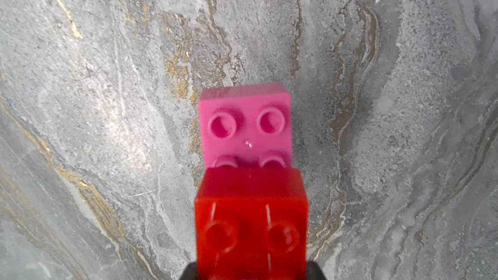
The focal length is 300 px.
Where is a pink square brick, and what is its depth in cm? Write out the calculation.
Pixel: (245, 115)
Opposite edges: (200, 127), (291, 124)
Size in pixels = √((291 - 200)² + (127 - 124)²) = 91 px
Physical size ≈ 2.9 cm
Distance = focal length × physical size / size in pixels = 300 × 2.9 / 91 = 9.6 cm
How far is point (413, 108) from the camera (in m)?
0.217
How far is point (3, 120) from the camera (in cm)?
18.6
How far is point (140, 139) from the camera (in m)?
0.200
